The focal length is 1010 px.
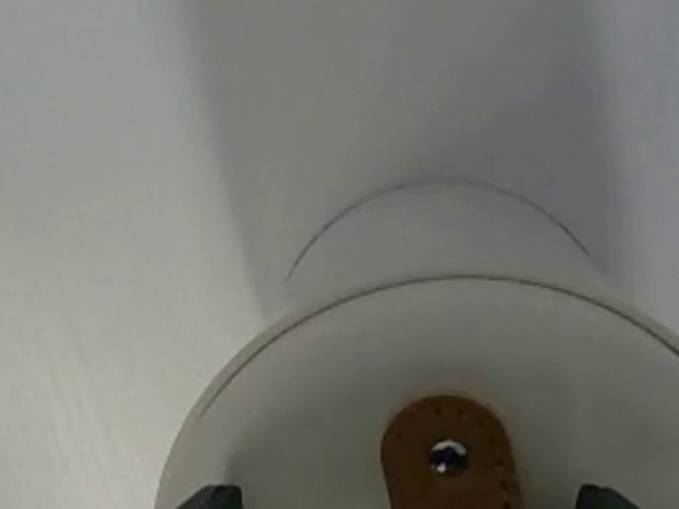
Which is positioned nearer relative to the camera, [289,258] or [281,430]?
[281,430]

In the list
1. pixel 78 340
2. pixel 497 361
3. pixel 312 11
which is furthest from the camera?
pixel 78 340

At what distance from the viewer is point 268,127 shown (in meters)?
0.302

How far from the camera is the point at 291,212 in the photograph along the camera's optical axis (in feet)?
1.004

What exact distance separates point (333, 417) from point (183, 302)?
17.7 cm

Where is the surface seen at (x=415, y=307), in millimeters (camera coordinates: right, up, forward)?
(11, -8, 141)

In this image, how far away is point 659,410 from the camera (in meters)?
0.142

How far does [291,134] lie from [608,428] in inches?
7.03

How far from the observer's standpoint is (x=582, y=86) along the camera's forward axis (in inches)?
11.51

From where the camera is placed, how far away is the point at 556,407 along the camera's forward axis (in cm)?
14.1

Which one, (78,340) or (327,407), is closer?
(327,407)

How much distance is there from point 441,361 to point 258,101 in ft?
0.574

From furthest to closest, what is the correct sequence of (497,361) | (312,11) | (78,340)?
(78,340) > (312,11) > (497,361)

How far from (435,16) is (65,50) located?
106 millimetres

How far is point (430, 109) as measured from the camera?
297 millimetres

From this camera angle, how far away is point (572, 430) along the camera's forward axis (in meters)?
0.142

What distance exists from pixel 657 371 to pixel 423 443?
3.6 cm

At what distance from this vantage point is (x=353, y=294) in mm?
143

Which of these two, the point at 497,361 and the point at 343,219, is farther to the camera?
the point at 343,219

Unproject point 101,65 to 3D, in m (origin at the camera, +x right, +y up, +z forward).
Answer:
(-0.068, 0.053, 0.303)

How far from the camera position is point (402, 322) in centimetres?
14.1

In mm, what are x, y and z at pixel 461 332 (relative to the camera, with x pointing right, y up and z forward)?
(17, -11, 140)

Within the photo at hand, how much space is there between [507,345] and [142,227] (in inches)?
7.51
